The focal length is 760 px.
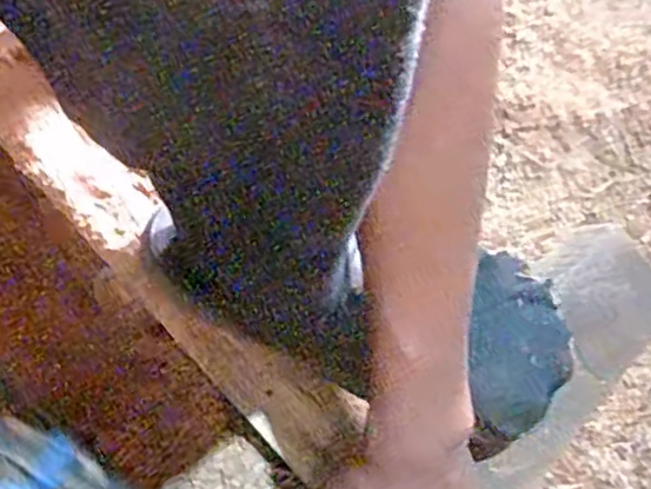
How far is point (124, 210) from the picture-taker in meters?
0.502

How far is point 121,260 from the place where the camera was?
486mm

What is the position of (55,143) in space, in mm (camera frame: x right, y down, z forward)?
(-181, -67, 501)

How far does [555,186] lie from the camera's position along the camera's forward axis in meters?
0.561

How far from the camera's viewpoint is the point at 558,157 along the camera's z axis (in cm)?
56.3

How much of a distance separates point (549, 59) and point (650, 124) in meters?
0.087

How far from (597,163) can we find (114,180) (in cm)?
34.5

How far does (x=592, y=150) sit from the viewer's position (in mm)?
569

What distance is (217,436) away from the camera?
0.482 m

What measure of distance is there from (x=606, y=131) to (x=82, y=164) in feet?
1.226

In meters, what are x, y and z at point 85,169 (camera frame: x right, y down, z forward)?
(-0.161, -0.050, 0.500)

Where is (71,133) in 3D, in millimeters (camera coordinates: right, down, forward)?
(-172, -74, 505)

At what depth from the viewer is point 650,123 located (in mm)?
565

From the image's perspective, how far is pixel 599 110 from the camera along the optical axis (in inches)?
22.51

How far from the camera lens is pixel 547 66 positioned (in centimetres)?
58.4
